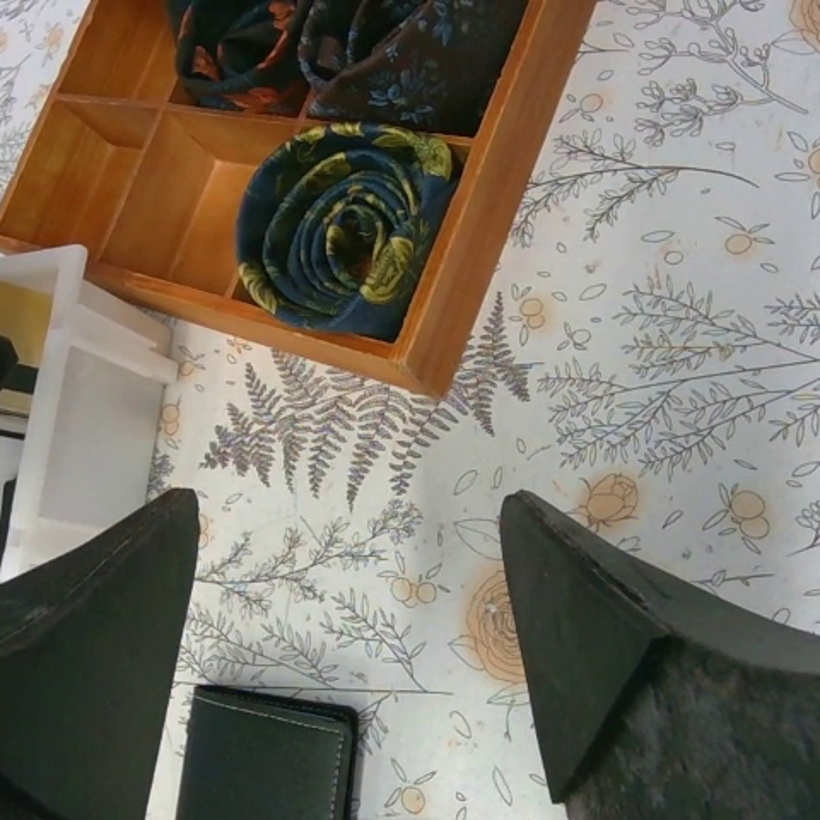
Euclidean distance, fingertips → the black card holder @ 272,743?
=> 17.3 cm
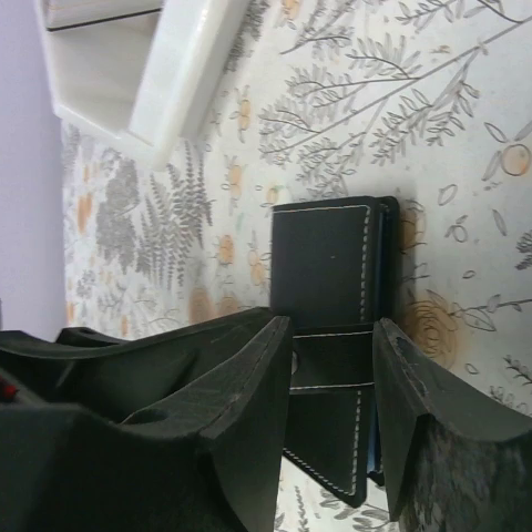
Euclidean distance, fingertips → the black wallet @ 335,252?
=> 3.6 cm
